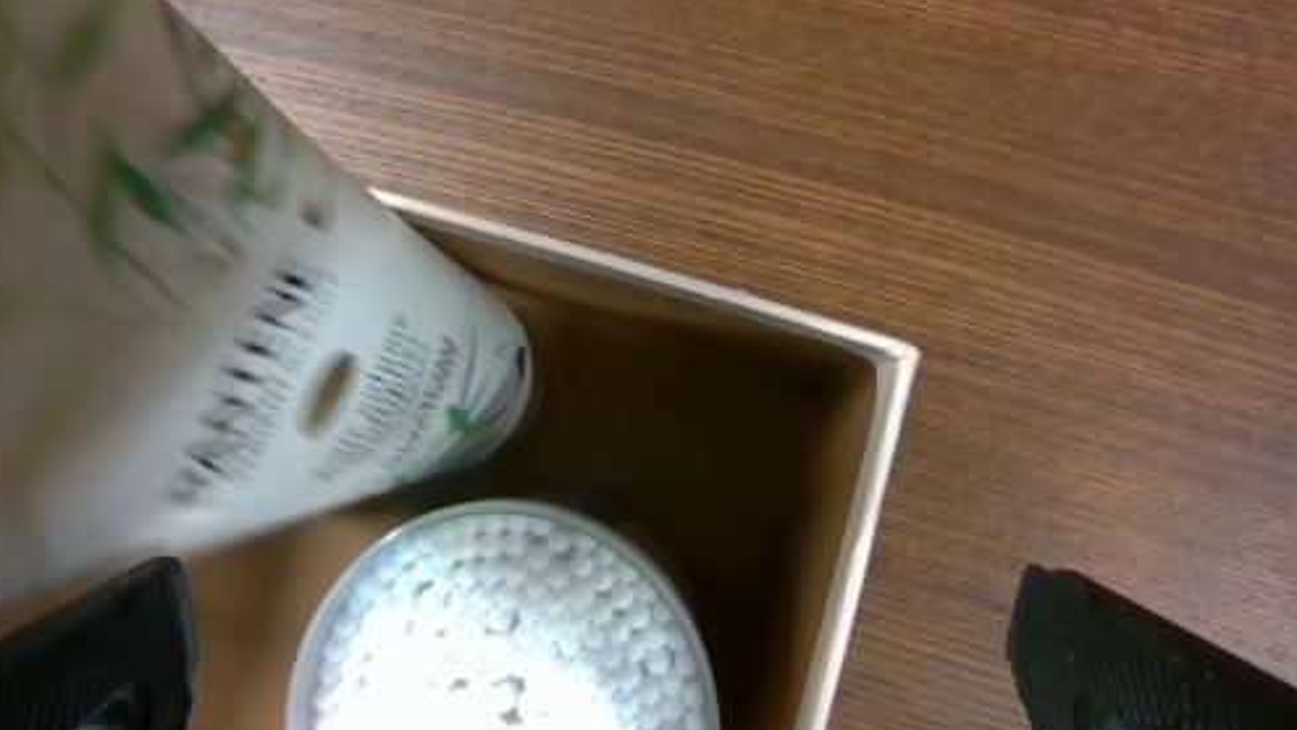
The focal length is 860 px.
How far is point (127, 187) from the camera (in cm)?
7.5
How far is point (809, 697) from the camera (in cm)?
13.7
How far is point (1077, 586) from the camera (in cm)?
8.5
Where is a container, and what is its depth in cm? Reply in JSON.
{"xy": [502, 647], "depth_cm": 15.9}
